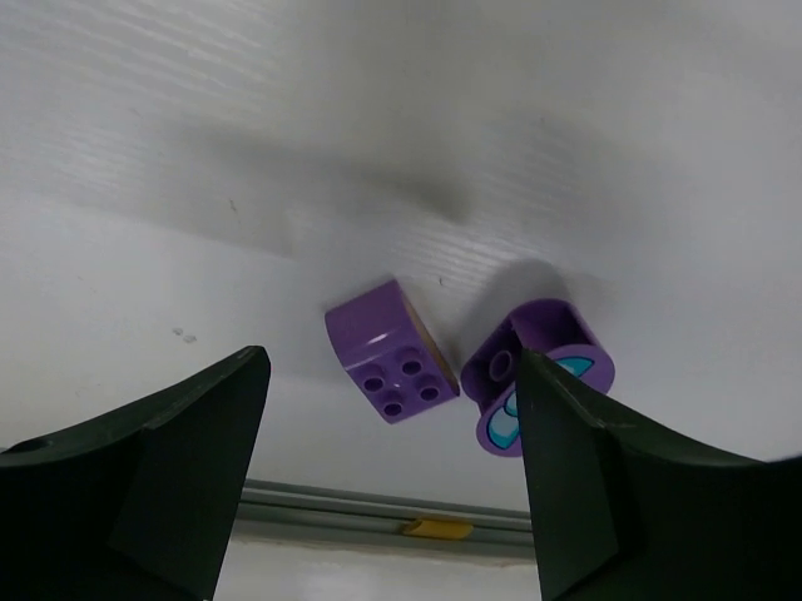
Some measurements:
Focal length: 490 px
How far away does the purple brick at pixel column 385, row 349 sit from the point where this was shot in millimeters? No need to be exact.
179 mm.
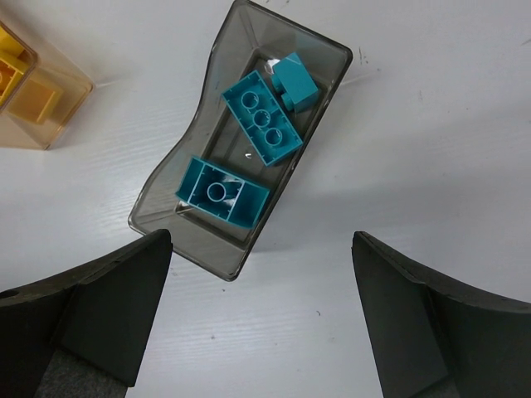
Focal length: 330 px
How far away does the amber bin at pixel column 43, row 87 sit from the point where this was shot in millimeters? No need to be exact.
228 mm.
